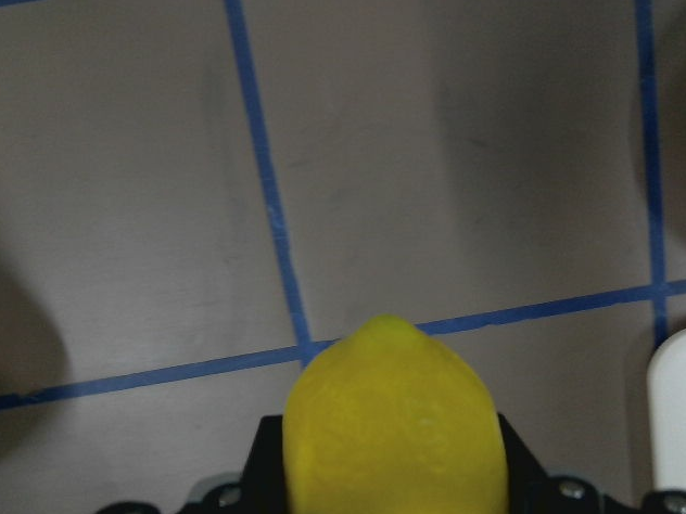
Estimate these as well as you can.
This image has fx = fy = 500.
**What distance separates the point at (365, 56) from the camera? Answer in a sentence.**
The camera is separated from the point at (365, 56) by 0.294 m.

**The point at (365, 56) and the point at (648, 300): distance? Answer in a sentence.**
A string stretched from the point at (365, 56) to the point at (648, 300) would measure 0.243 m.

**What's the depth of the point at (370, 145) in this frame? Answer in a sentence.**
The camera's distance to the point at (370, 145) comes out to 0.305 m.

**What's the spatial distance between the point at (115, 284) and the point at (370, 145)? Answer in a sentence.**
Between the point at (115, 284) and the point at (370, 145), the distance is 0.181 m.

